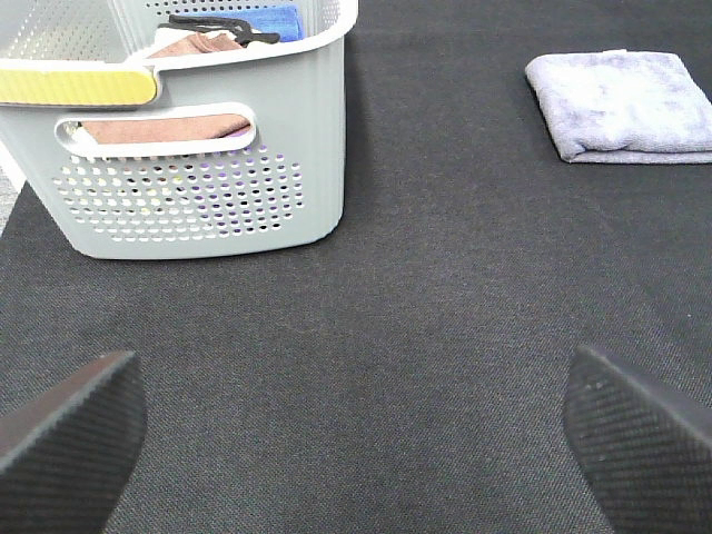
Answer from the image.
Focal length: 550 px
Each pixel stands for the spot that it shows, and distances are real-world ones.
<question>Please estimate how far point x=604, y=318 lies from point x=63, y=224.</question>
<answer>Roughly 0.398 m</answer>
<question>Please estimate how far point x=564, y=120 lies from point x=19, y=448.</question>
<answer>Roughly 0.516 m</answer>
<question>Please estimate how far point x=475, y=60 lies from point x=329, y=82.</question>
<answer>Roughly 0.340 m</answer>
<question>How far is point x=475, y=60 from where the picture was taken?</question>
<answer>Roughly 0.617 m</answer>
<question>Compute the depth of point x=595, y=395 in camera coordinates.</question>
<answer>Roughly 0.103 m</answer>
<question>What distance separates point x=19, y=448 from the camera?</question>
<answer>Roughly 0.075 m</answer>
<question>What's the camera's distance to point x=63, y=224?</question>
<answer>Roughly 0.402 m</answer>
